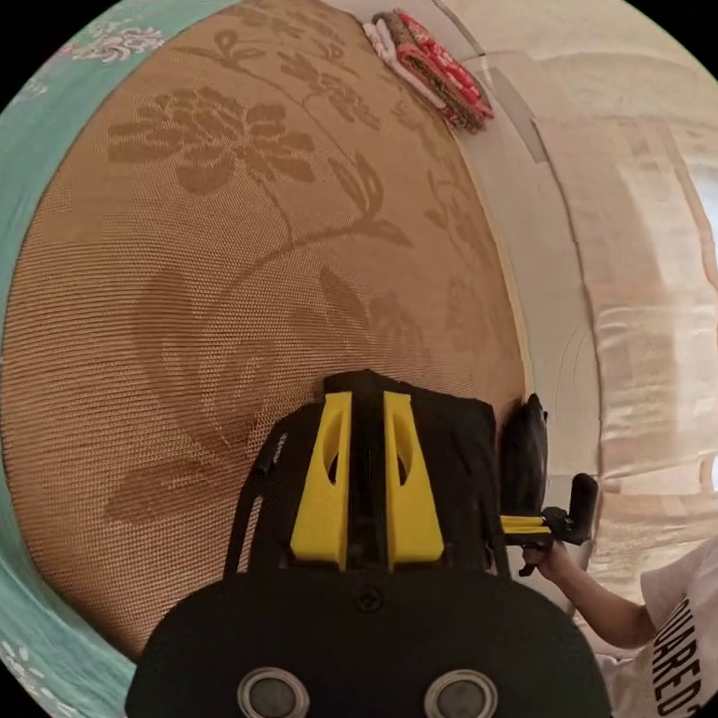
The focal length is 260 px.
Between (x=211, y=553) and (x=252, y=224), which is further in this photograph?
(x=252, y=224)

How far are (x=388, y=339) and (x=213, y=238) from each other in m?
0.20

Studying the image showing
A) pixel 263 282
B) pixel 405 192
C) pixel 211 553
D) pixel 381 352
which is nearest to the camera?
pixel 211 553

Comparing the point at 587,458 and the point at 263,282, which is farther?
the point at 587,458

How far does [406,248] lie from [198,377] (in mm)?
317

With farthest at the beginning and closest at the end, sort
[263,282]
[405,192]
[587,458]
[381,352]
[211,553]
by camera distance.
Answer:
[587,458] > [405,192] > [381,352] > [263,282] > [211,553]

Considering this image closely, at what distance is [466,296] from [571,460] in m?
0.84

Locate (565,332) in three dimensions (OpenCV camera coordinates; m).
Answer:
(0.720, -0.121, 0.750)

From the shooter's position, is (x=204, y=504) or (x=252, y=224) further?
(x=252, y=224)

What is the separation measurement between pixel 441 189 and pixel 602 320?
692mm

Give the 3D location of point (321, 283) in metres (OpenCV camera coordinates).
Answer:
(-0.035, -0.071, 0.241)

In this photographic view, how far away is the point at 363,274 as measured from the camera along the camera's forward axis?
0.931 feet

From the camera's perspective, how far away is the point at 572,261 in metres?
0.70

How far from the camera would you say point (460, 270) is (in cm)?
49.4

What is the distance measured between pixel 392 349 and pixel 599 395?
2.966 feet

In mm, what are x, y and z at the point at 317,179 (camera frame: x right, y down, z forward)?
(-48, -206, 263)

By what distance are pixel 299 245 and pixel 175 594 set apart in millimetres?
288

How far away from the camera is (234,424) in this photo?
16.2cm

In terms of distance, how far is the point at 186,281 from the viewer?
15.7 centimetres

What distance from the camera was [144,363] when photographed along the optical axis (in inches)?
5.07

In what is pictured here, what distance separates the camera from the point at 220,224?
0.18 metres

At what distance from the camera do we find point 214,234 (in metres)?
0.18

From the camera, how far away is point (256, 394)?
0.581ft
